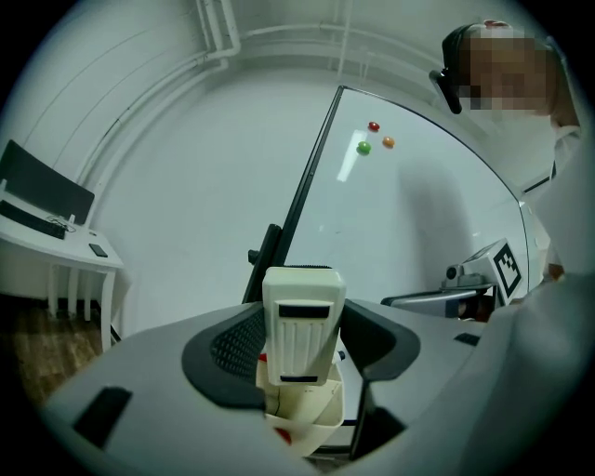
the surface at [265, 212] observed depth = 9.1 inches
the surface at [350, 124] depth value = 11.4 inches
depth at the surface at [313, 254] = 8.4 inches
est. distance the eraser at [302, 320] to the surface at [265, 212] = 7.4 inches
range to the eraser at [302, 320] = 3.1 inches
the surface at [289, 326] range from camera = 3.1 inches
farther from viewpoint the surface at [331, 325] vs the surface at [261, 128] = the surface at [261, 128]
